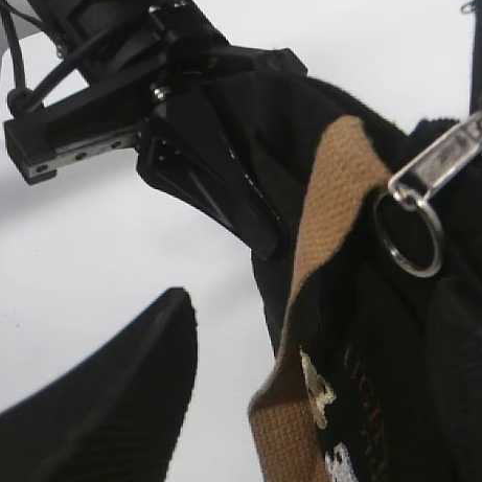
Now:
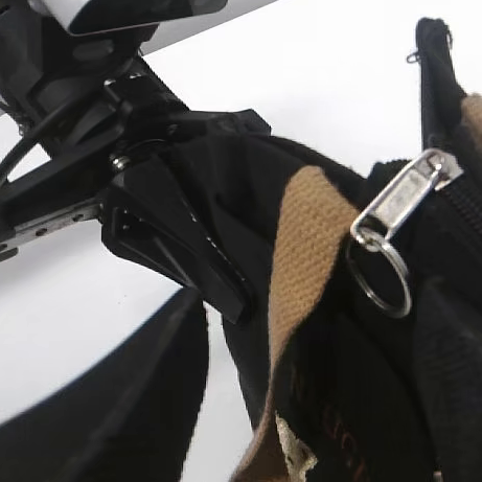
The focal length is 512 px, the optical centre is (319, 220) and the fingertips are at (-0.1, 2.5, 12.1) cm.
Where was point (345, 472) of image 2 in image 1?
[361, 412]
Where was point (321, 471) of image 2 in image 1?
[338, 406]
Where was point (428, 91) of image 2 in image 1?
out of view
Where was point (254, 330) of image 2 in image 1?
[283, 268]
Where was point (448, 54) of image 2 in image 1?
out of view
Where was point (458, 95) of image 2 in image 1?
out of view
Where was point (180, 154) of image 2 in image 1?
[221, 89]
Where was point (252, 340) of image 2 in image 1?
[280, 277]
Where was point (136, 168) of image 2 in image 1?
[177, 100]
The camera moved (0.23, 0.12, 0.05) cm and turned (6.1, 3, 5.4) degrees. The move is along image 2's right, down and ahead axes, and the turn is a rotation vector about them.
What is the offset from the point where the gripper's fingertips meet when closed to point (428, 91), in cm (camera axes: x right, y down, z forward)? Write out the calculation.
Same point in image 1: out of view, so can't triangulate
Estimated depth ≈ 13.7 cm
Right of the camera = (x - centre x) * depth / focal length = (428 - 319) * 13.7 / 512 = 2.9 cm
Down from the camera = (y - centre y) * depth / focal length = (91 - 220) * 13.7 / 512 = -3.5 cm
From the fingertips = (right, down, depth) - fingertips = (2.9, -3.5, 13.7) - (-0.1, 2.5, 12.1) = (3.0, -6.0, 1.6) cm
Between the fingers? no
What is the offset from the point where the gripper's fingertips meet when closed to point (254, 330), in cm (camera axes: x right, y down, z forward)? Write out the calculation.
Same point in image 1: (283, 268)
Lens distortion: small
Corrected for the turn = (283, 268) rotated by (-6.1, -3, -5.4) degrees = (263, 329)
Parallax in x = 263 - 254 = 9 px, too small to triangulate
Estimated depth ≈ 18.9 cm
Right of the camera = (x - centre x) * depth / focal length = (254 - 319) * 18.9 / 512 = -2.4 cm
Down from the camera = (y - centre y) * depth / focal length = (330 - 220) * 18.9 / 512 = 4.1 cm
From the fingertips = (right, down, depth) - fingertips = (-2.4, 4.1, 18.9) - (-0.1, 2.5, 12.1) = (-2.3, 1.6, 6.8) cm
Between the fingers? no
